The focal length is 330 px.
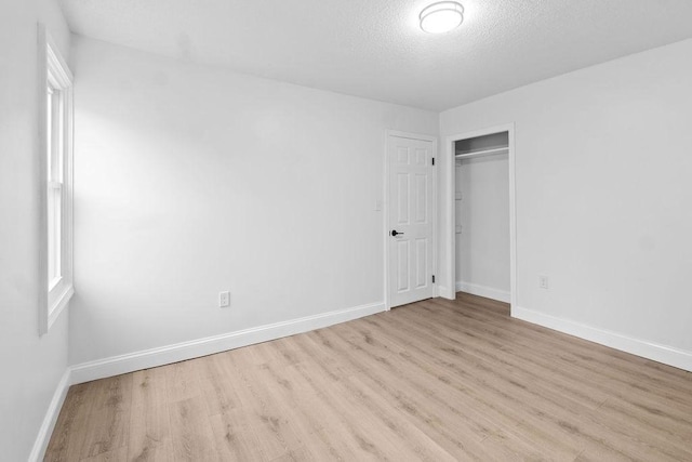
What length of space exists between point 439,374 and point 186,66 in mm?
3212

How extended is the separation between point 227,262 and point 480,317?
280 cm

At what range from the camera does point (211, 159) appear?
2.86m

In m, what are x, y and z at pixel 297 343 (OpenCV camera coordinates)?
(-0.45, 1.06, 3.10)

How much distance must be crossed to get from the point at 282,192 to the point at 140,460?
225cm

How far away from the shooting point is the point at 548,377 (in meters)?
2.44

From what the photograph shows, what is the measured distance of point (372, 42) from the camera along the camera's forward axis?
8.18 feet

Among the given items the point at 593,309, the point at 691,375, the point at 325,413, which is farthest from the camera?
the point at 593,309

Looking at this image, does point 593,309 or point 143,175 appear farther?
point 593,309

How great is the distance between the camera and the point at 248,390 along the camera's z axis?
231cm

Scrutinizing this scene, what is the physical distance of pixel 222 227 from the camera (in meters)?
2.93

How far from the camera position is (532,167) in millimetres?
3494

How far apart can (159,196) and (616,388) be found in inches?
145

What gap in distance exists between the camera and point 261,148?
3.11 m

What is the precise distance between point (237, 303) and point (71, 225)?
1.37 metres

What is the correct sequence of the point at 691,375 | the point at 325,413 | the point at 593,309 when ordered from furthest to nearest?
1. the point at 593,309
2. the point at 691,375
3. the point at 325,413

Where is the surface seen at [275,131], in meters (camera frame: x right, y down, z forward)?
(-0.69, -0.96, 3.18)

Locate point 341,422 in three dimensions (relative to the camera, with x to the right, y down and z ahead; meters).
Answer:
(-0.03, 1.13, 1.94)

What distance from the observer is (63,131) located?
2.25 metres

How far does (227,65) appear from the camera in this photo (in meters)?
2.85

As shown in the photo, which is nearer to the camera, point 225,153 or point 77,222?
point 77,222

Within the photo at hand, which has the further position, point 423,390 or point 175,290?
point 175,290

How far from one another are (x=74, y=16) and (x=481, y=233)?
4.67m
